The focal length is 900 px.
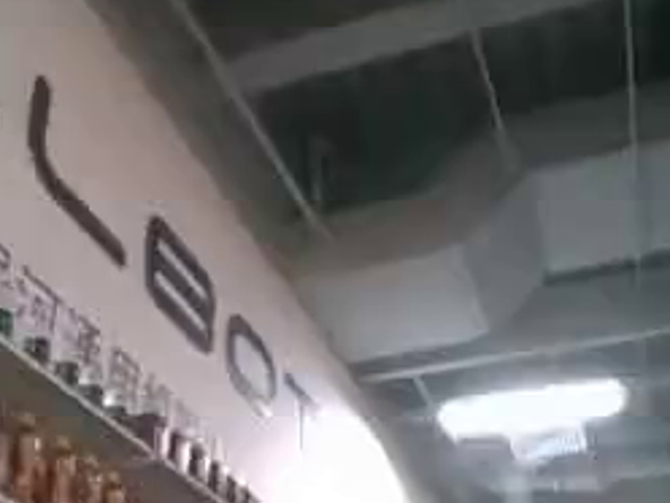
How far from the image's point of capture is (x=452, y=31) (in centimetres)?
382.6

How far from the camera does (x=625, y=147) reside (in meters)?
4.472

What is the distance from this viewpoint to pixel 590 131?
15.075 feet

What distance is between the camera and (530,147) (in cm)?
468.4

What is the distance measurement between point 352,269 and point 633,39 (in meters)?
1.734

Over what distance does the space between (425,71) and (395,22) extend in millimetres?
843

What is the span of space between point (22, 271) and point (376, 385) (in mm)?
3907

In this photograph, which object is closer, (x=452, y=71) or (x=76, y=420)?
(x=76, y=420)

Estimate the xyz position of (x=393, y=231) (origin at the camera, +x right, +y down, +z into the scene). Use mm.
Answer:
(296, -97, 4746)

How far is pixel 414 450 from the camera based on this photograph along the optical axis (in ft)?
22.735

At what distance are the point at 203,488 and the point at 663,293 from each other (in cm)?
368.9

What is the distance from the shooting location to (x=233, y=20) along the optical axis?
3996mm

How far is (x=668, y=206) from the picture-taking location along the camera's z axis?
15.787 feet

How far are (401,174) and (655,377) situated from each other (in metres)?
2.379

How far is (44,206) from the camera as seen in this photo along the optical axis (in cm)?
278.5

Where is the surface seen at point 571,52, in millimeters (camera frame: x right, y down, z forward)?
(1133, -946, 4479)

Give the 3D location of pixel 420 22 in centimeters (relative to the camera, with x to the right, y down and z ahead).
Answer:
(34.1, -92.5, 378.0)

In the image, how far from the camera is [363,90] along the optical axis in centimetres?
474.0

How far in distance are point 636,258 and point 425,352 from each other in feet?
4.529
